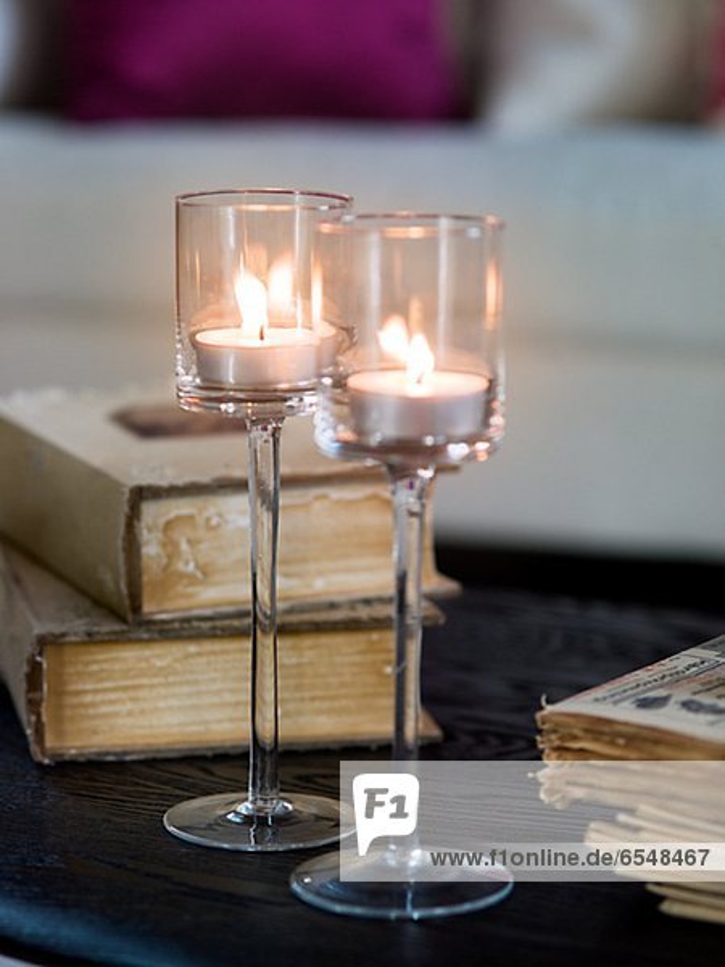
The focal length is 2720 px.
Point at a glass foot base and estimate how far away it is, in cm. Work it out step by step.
Location: (393, 893)
Endpoints: (290, 887), (505, 896)
Size in pixels = √((505 - 290)² + (896 - 887)²) = 215 px
Actual size ≈ 6.0 cm
Distance = focal length × actual size / size in pixels = 2720 × 6.0 / 215 = 75.9 cm
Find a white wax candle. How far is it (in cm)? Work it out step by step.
Location: (416, 405)
Endpoints: (350, 403), (484, 405)
Size in pixels = √((484 - 350)² + (405 - 403)²) = 134 px
Actual size ≈ 3.6 cm
Distance = focal length × actual size / size in pixels = 2720 × 3.6 / 134 = 73.1 cm
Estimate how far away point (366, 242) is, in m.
0.744
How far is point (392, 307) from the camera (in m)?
0.746
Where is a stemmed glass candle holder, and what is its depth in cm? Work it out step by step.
Location: (411, 431)
Endpoints: (392, 914), (416, 218)
Size in pixels = √((416 - 392)² + (914 - 218)²) = 696 px
Actual size ≈ 19.1 cm
Distance = focal length × actual size / size in pixels = 2720 × 19.1 / 696 = 74.6 cm
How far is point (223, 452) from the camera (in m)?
0.973
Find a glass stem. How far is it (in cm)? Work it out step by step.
Location: (265, 613)
Endpoints: (265, 419), (265, 813)
Size in pixels = 813 - 419 = 394 px
Actual size ≈ 12.2 cm
Distance = focal length × actual size / size in pixels = 2720 × 12.2 / 394 = 84.2 cm
